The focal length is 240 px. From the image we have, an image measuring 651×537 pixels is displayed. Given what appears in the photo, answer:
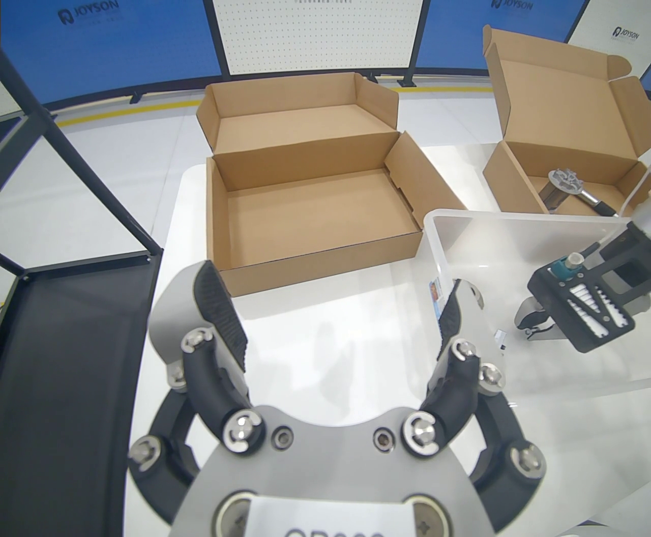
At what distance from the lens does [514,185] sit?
368mm

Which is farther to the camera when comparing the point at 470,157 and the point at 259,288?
the point at 470,157

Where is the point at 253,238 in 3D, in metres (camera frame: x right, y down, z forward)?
(-0.098, -0.048, 0.366)

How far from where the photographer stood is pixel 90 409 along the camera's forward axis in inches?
12.36

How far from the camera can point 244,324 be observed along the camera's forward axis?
0.300m

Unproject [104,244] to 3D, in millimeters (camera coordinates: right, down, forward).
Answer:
(-1039, -127, 1134)

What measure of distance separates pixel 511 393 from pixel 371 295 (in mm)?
193

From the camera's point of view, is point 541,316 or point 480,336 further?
point 541,316

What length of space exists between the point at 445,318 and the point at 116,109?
2.574 m

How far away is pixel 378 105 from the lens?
0.467 meters

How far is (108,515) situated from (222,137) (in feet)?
1.812

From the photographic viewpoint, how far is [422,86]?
6.604 feet

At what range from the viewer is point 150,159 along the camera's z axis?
4.850 feet

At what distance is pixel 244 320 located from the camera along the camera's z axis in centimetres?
30.2

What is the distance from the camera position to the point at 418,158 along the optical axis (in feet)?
1.232

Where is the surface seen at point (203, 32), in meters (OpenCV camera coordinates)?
(-0.734, -1.514, 1.435)

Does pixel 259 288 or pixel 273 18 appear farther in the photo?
pixel 273 18

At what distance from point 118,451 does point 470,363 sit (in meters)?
0.422

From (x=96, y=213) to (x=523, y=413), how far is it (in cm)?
179.0

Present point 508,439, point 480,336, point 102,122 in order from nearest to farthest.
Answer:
1. point 508,439
2. point 480,336
3. point 102,122

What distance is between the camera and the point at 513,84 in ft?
1.373

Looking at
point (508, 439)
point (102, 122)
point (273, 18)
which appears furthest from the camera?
point (102, 122)

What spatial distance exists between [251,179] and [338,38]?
176.2 centimetres
